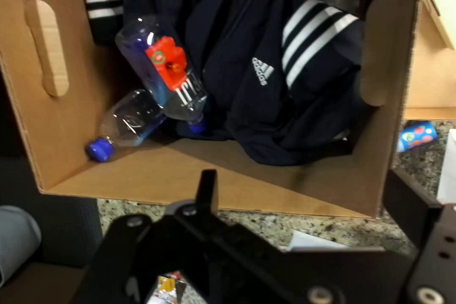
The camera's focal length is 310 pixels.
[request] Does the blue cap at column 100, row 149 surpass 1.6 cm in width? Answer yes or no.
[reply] Yes.
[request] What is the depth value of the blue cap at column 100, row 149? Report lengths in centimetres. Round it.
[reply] 42
